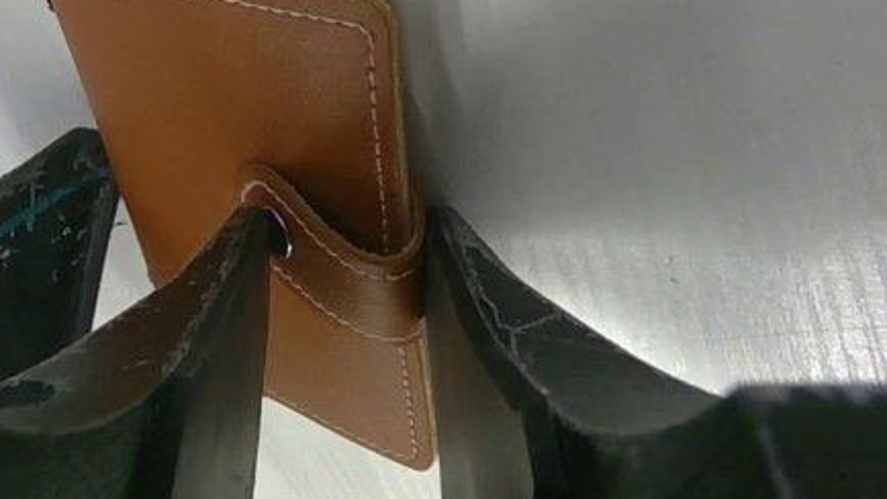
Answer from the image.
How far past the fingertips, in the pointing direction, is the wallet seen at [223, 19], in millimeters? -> 19 millimeters
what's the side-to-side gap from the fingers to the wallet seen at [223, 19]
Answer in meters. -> Left: 0.019 meters
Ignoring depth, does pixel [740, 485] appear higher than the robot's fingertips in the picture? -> No
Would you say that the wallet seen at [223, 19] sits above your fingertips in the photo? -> Yes
